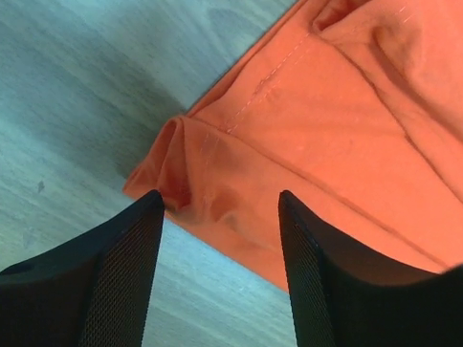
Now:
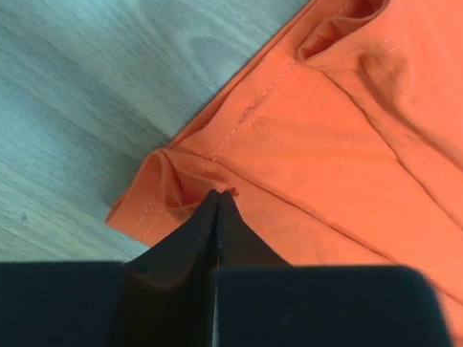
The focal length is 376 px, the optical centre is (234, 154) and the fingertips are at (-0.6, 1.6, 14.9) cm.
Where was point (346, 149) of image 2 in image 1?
[357, 124]
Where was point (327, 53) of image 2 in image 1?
[342, 24]
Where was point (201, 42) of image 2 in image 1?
[218, 14]
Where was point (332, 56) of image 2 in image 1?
[346, 28]
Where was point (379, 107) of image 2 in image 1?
[389, 82]
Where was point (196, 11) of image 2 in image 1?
out of view
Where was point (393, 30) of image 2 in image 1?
out of view
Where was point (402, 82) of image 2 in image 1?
[414, 54]
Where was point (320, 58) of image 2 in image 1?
[335, 30]
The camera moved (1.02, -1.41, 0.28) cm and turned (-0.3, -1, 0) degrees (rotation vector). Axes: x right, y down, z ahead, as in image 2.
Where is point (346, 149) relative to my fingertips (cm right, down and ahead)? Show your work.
In image 1: (357, 124)
Lens distortion: small
With the camera's turn undone = (357, 124) rotated by (0.3, 1, 0) degrees = (364, 122)
Parallax in y = 122 - 149 = -27 px
Pixels from centre = 122 - 154 = -32 px
Depth = (focal length × move down - pixels from centre × move ahead) / parallax = (376 × (-1.41) - (-32) × 0.28) / (-27) = (-530.16 - (-8.96)) / (-27) = -521.2 / (-27) = 19.3 cm
Right of the camera = (x - centre x) × depth / focal length = (346 - 234) × 19.3 / 376 = 5.7 cm
Down from the camera = (y - centre y) × depth / focal length = (149 - 154) × 19.3 / 376 = -0.3 cm
From the fingertips = (right, down, depth) - fingertips = (5.7, -0.3, 19.3) - (-0.6, 1.6, 14.9) = (6.3, -1.9, 4.4) cm
Would the fingertips close on that exact spot? no
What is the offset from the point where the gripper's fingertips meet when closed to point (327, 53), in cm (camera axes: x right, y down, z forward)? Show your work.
In image 1: (342, 24)
Lens distortion: small
With the camera's turn undone = (342, 24) rotated by (0.3, 1, 0) degrees = (349, 21)
Parallax in y = 21 - 53 = -32 px
Pixels from centre = 21 - 154 = -133 px
Depth = (focal length × move down - pixels from centre × move ahead) / parallax = (376 × (-1.41) - (-133) × 0.28) / (-32) = (-530.16 - (-37.24)) / (-32) = -492.92 / (-32) = 15.4 cm
Right of the camera = (x - centre x) × depth / focal length = (327 - 234) × 15.4 / 376 = 3.8 cm
Down from the camera = (y - centre y) × depth / focal length = (53 - 154) × 15.4 / 376 = -4.1 cm
From the fingertips = (right, down, depth) - fingertips = (3.8, -4.1, 15.4) - (-0.6, 1.6, 14.9) = (4.4, -5.7, 0.5) cm
Would the fingertips close on that exact spot? no
